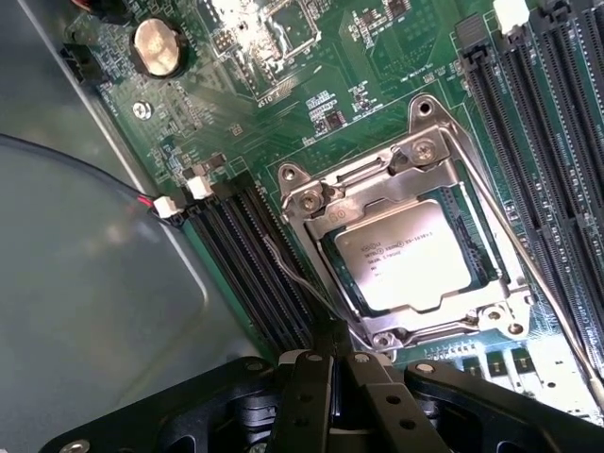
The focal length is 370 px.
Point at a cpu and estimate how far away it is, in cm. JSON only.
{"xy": [416, 260], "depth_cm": 14.2}
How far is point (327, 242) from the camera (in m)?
0.155
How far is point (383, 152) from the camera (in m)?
0.132
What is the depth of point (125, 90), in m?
0.159
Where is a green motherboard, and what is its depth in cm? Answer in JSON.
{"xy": [310, 105], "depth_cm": 13.9}
